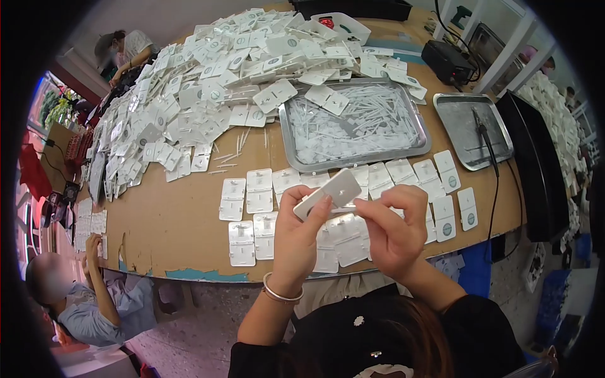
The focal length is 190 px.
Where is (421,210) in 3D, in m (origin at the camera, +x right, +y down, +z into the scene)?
(0.109, 0.002, 0.168)

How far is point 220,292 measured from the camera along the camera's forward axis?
3.687 feet

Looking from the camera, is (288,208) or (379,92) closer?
(288,208)

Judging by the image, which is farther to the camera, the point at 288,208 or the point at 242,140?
the point at 242,140

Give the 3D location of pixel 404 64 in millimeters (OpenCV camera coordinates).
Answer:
(268, -413, 392)

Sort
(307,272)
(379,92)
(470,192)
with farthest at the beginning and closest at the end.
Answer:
1. (379,92)
2. (470,192)
3. (307,272)

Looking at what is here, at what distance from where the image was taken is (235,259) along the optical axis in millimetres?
341

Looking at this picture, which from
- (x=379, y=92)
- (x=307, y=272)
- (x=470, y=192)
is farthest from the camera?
(x=379, y=92)

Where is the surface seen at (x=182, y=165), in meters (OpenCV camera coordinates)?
(-0.314, -0.105, 0.388)

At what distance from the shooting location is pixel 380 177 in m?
0.350

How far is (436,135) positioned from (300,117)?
31.6 centimetres

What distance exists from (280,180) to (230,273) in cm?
20.7

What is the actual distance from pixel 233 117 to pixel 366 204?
0.360 m

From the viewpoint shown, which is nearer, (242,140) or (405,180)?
(405,180)

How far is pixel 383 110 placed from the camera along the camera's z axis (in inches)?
14.48

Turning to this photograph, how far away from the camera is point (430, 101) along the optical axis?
0.377 metres

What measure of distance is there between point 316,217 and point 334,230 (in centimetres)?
11.9

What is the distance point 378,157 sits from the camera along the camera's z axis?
1.121 ft

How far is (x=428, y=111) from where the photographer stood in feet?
1.223

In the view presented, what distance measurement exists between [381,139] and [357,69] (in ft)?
0.652

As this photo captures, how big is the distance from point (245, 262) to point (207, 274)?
102mm

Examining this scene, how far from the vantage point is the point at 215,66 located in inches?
14.12

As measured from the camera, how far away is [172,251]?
1.183 ft
